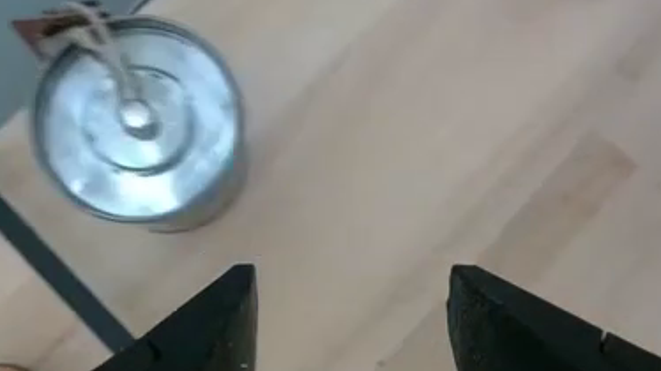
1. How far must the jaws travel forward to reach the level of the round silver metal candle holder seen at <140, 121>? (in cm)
10.1 cm
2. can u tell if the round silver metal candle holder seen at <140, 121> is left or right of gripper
left
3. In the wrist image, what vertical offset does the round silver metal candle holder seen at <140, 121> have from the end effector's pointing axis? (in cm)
up by 0.7 cm
